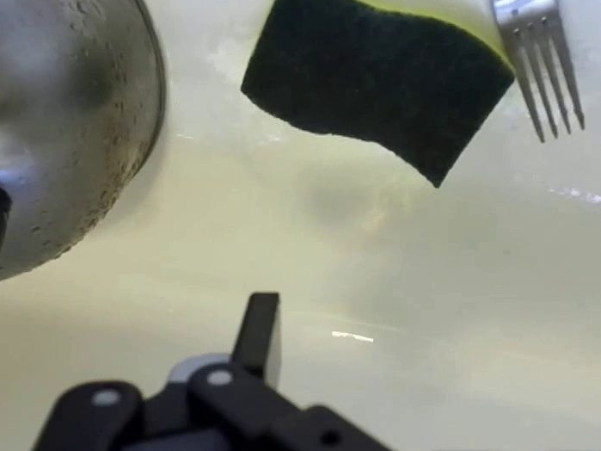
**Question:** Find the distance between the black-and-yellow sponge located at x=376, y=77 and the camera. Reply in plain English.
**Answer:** Estimated at 31.0cm.

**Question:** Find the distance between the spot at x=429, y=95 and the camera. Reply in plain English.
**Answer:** Estimated at 30.6cm.

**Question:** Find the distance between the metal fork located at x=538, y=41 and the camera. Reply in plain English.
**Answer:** Estimated at 29.5cm.

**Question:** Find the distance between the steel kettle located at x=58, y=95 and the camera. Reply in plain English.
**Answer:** Estimated at 26.4cm.

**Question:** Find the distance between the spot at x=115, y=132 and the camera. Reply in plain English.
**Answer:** Estimated at 29.4cm.

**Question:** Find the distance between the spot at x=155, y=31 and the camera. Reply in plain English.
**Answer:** Estimated at 33.3cm.

